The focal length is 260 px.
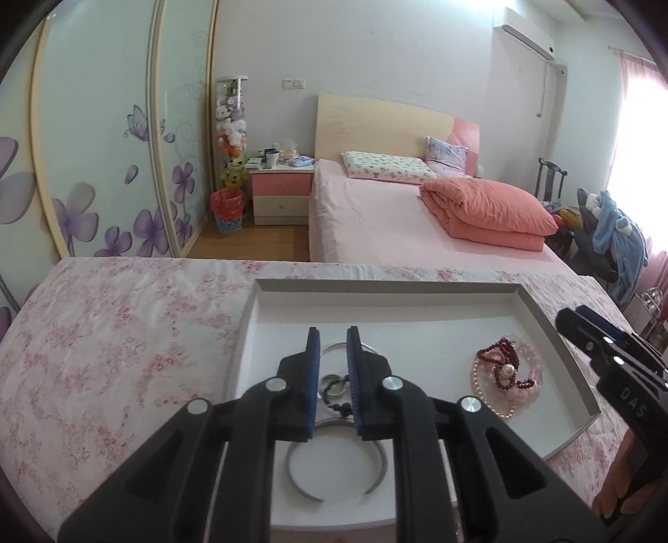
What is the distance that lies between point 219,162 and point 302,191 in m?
0.717

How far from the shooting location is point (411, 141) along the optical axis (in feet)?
6.175

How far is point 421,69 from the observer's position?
155.4cm

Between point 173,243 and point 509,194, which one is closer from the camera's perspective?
point 509,194

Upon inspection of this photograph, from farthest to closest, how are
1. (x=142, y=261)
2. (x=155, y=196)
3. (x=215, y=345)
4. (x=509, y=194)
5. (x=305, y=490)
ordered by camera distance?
1. (x=155, y=196)
2. (x=509, y=194)
3. (x=142, y=261)
4. (x=215, y=345)
5. (x=305, y=490)

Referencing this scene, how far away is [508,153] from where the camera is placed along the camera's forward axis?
6.613ft

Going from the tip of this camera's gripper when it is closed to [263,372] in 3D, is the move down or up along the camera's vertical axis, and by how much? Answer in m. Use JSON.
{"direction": "down", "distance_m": 0.047}

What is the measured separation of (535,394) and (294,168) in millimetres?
1844

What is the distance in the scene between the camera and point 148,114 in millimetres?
873

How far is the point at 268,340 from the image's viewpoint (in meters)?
0.221

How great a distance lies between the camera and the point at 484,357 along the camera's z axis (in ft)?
0.668

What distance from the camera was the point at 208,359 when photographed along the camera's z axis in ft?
0.649

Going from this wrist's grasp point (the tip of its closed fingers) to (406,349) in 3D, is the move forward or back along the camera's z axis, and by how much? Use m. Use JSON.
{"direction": "forward", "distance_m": 0.094}

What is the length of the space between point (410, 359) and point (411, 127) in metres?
2.130

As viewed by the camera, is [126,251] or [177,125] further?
[177,125]

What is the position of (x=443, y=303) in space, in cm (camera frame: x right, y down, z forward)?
(12.3, 3.4, 26.7)

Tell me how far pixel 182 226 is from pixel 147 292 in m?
1.494

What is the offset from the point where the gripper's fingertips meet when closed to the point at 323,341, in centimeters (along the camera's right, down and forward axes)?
(-0.9, 2.7, 9.5)

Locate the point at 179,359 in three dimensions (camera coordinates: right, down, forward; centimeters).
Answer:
(-13.8, 7.8, 19.1)

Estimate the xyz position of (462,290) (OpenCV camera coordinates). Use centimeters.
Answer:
(14.8, 2.1, 26.7)

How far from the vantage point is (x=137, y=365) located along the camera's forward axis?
0.573 ft

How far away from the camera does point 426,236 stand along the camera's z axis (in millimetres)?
1094

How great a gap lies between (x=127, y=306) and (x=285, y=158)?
5.987 feet

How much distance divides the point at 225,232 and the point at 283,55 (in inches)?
58.99

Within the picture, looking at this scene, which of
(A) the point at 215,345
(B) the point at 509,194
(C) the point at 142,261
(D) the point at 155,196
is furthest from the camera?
(D) the point at 155,196

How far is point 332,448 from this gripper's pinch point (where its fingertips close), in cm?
9.0
